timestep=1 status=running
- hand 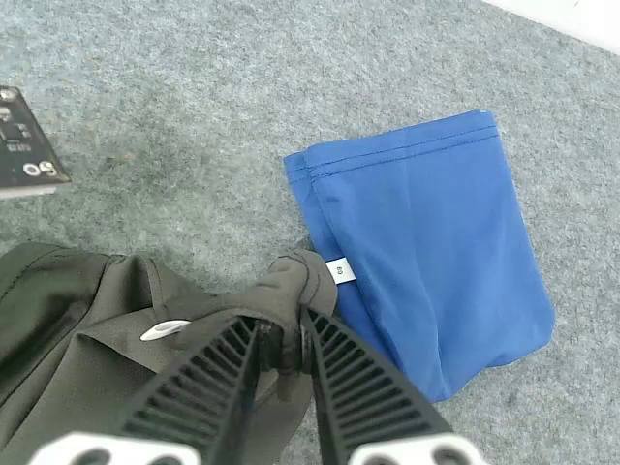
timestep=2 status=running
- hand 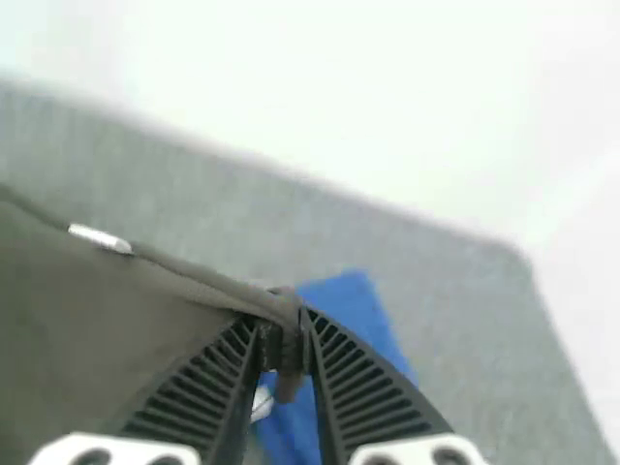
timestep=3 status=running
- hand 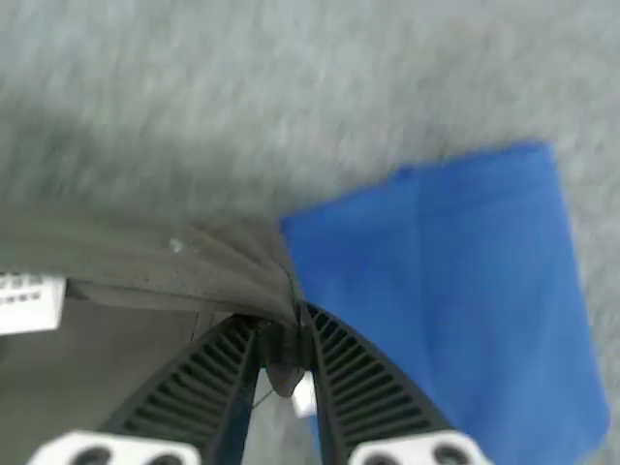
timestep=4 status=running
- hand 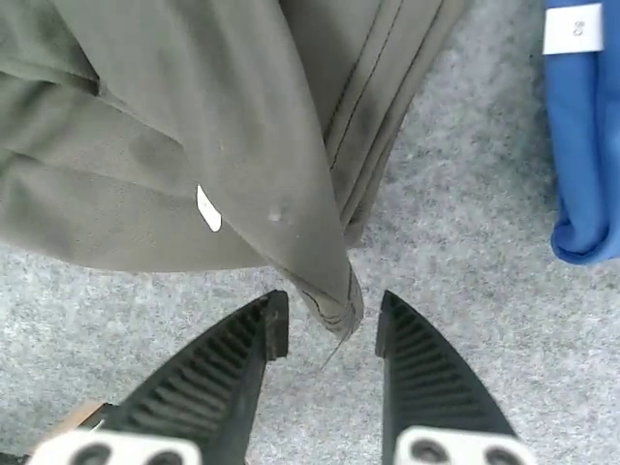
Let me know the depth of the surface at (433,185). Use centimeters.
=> 18.2 centimetres
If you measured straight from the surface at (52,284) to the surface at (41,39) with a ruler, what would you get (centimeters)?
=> 10.6 centimetres
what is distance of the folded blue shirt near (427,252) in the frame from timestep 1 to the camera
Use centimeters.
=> 26.6 centimetres
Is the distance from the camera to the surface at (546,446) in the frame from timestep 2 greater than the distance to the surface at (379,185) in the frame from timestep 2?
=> no
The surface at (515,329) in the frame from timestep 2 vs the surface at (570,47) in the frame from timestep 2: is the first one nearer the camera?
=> no
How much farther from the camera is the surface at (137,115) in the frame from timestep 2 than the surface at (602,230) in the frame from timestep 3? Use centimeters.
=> 21.3 centimetres
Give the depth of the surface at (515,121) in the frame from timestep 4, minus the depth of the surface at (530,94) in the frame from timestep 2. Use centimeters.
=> -29.7 centimetres
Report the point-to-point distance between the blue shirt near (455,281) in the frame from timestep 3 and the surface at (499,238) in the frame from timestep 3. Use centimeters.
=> 3.3 centimetres
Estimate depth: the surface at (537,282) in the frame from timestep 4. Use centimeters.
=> 20.0 centimetres
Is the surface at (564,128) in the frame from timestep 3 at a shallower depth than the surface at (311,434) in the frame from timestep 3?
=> no
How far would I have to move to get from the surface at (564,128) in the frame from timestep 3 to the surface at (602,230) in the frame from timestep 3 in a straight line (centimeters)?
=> 6.3 centimetres
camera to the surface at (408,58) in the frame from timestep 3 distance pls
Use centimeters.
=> 23.8 centimetres
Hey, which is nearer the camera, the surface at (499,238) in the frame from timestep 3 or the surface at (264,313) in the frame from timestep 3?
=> the surface at (264,313) in the frame from timestep 3
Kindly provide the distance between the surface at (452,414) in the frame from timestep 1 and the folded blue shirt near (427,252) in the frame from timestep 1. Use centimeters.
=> 9.9 centimetres
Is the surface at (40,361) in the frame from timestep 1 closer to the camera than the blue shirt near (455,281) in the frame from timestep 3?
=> yes
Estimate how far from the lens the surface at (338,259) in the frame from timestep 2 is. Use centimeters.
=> 45.3 centimetres
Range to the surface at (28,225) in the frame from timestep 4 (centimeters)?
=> 18.1 centimetres
